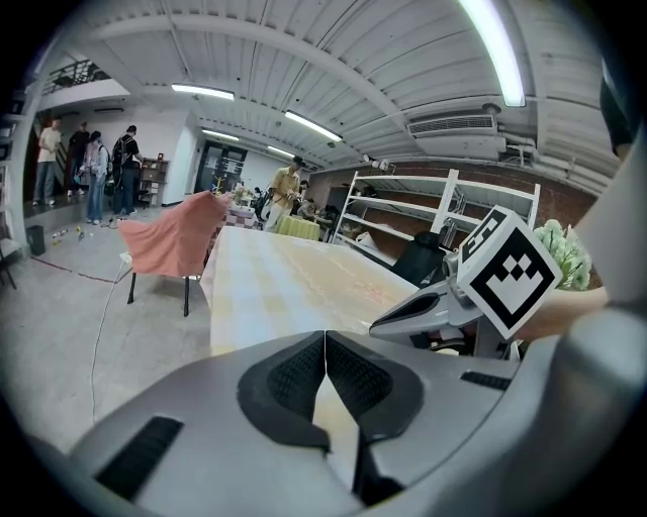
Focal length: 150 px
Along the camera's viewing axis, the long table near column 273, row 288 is 9 in out.
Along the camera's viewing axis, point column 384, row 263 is 90 in out.
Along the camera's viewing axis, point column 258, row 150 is 180 in out.
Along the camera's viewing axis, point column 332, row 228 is 158 in out.
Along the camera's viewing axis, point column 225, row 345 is 5 in out.
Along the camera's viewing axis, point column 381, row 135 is 100 in out.
